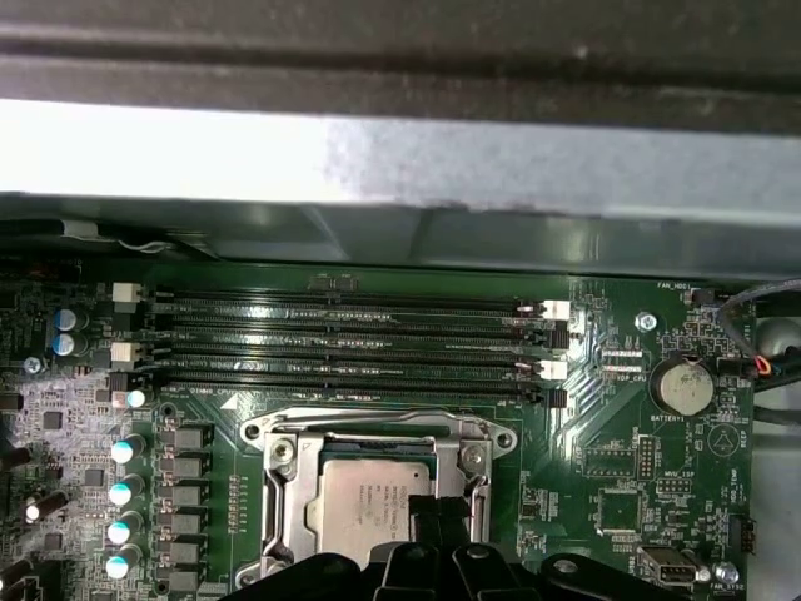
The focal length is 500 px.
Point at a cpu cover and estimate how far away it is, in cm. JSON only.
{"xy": [290, 502], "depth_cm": 17.8}
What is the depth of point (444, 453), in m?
0.178
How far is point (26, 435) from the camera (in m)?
0.183
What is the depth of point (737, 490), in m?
0.188
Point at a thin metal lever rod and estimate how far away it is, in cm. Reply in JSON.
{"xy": [379, 418], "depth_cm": 18.2}
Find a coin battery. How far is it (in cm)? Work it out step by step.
Position in the image: (682, 387)
Endpoints: (650, 386), (715, 386)
Size in the image = 715 - 650 = 65 px
True size ≈ 2.3 cm
Depth = focal length · true size / size in the image = 500 · 2.3 / 65 = 17.7 cm
